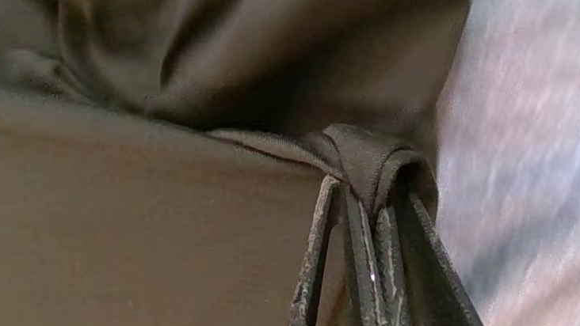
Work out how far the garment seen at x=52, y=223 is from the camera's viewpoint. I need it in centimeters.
about 21.4 cm
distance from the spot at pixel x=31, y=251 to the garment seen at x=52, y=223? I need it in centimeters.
about 2.2 cm
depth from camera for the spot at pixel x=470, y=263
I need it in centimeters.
about 16.0 cm
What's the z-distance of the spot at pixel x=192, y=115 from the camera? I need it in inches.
about 6.8 in
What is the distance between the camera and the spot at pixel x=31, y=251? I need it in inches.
about 8.9 in
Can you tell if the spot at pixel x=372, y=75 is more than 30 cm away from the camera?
nope
